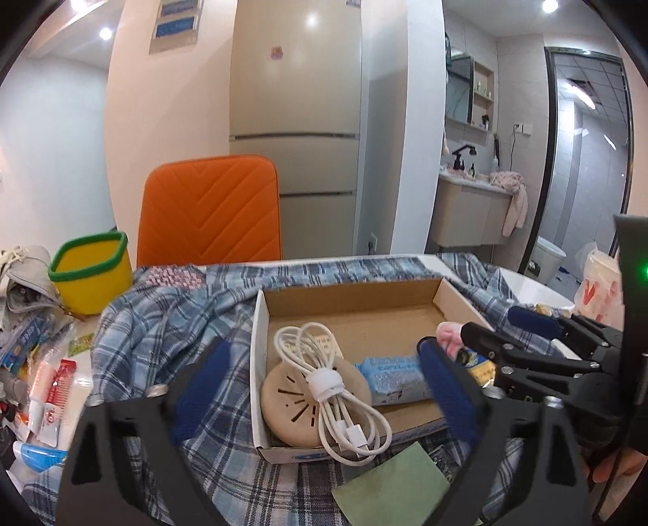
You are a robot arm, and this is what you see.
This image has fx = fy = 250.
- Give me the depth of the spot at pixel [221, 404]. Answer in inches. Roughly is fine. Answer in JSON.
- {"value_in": 7}
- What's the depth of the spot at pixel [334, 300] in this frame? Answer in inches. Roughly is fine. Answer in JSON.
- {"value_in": 12}
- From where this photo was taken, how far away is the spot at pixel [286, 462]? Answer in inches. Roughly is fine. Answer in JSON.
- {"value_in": 6}
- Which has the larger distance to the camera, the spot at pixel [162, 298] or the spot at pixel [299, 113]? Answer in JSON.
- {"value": "spot at pixel [299, 113]"}
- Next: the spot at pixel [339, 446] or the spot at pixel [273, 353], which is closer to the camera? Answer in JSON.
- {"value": "spot at pixel [339, 446]"}
